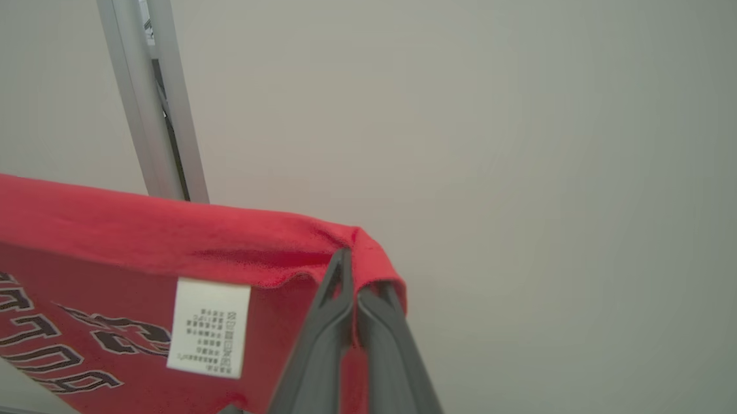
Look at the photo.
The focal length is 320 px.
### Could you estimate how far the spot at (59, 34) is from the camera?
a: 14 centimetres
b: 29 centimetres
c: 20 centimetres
b

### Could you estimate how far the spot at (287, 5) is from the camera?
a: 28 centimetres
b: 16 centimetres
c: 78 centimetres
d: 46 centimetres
a

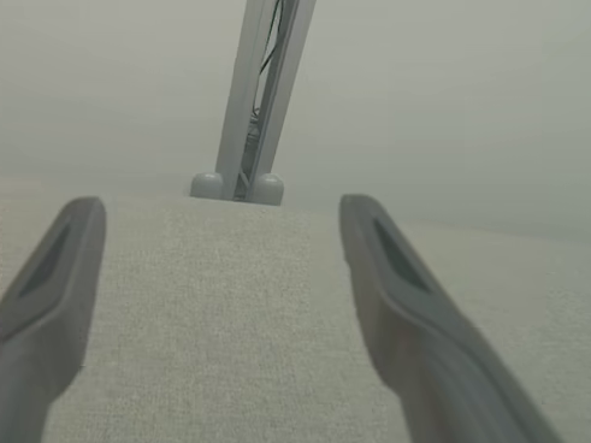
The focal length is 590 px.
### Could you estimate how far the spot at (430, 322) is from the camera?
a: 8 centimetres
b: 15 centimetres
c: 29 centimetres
a

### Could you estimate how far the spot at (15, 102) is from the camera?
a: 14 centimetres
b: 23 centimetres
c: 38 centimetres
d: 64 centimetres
d

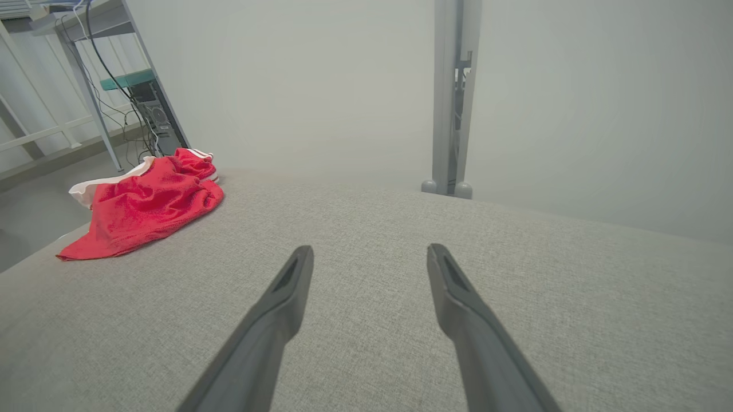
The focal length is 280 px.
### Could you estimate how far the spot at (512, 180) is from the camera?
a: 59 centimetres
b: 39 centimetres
a

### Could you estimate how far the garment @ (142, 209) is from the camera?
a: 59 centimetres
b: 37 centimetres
b

